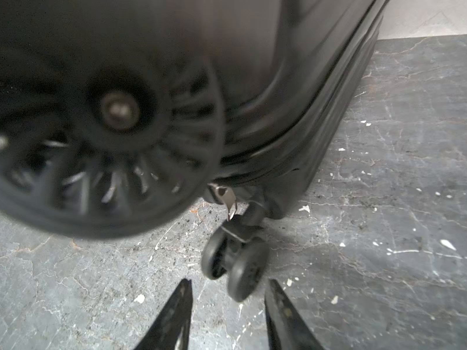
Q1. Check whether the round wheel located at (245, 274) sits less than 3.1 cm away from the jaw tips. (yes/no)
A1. no

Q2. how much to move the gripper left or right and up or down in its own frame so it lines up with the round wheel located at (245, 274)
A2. right: 0.9 cm, down: 3.3 cm

